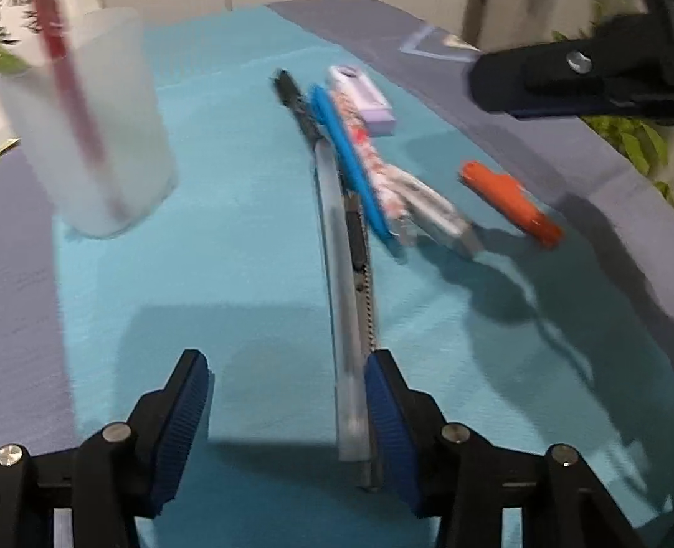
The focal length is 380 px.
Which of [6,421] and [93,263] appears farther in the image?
[93,263]

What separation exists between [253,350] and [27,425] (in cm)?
10.1

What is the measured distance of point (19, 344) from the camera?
0.408 ft

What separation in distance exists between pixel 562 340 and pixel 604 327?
0.102 ft

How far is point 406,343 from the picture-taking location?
0.14 meters

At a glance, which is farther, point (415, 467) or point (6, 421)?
point (6, 421)

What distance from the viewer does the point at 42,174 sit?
0.13 metres

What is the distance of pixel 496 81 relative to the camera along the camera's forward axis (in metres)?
0.09

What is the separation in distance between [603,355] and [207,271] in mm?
186

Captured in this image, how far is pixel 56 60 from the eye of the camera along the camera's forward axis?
3.57 inches

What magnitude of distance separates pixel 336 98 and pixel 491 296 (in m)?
0.15

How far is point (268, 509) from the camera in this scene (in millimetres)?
104

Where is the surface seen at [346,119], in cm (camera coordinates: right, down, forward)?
(0.7, -8.8, 20.6)

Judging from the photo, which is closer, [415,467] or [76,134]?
[415,467]

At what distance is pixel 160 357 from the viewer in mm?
132

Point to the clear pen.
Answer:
(344, 305)

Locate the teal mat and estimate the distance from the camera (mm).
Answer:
(242, 255), 164 mm

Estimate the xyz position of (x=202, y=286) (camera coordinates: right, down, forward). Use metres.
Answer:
(-0.056, 0.005, 0.153)

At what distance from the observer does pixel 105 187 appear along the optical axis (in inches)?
5.69
